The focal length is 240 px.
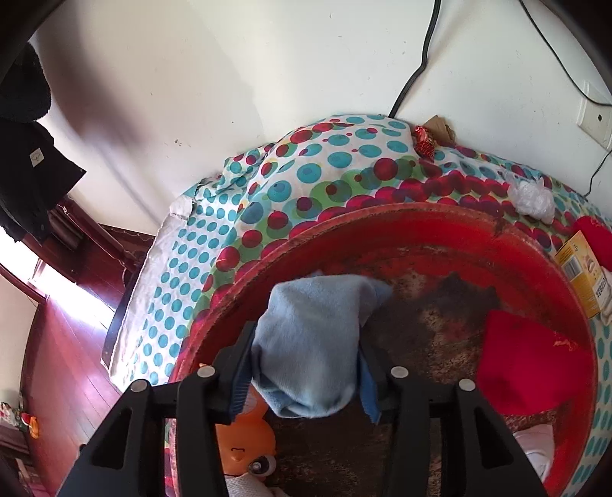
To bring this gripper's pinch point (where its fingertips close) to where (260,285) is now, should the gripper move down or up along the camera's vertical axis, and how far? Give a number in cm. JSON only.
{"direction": "up", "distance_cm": 2.1}

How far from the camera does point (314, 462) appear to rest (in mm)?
113

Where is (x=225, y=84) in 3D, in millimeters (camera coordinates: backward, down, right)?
(-283, -290, -123)

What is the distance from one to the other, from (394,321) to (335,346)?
7.9 cm

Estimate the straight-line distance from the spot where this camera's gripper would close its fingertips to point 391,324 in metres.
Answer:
0.07

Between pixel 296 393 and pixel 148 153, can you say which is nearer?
pixel 296 393

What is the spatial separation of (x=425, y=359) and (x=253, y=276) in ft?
0.42

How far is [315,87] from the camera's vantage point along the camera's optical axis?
260mm

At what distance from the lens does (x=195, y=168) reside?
493 millimetres

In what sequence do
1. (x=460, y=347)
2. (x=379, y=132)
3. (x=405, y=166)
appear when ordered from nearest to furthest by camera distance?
(x=460, y=347), (x=405, y=166), (x=379, y=132)

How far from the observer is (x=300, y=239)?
160 mm

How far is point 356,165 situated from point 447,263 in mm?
127

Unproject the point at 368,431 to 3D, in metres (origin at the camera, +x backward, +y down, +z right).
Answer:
(-0.119, 0.107, 0.042)

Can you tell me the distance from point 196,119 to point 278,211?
0.33 metres

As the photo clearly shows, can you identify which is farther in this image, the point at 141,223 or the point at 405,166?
the point at 141,223

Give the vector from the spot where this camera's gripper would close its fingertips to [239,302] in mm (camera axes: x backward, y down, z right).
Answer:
(-17, -10, -41)

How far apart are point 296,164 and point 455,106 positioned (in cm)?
23.0

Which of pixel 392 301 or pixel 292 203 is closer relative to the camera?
pixel 392 301

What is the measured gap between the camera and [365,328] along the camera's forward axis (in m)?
0.16

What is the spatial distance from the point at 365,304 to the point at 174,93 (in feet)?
1.57

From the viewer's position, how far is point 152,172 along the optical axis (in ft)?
1.81

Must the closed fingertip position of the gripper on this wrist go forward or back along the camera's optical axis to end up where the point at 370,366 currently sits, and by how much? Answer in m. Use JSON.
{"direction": "back", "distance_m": 0.053}

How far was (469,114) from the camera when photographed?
0.20 m

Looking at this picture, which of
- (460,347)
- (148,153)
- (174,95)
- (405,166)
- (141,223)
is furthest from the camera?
(141,223)

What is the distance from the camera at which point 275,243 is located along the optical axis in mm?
214

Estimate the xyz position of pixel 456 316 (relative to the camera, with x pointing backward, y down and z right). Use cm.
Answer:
(-14.4, 3.9, 11.4)

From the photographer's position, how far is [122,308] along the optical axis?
0.39 metres
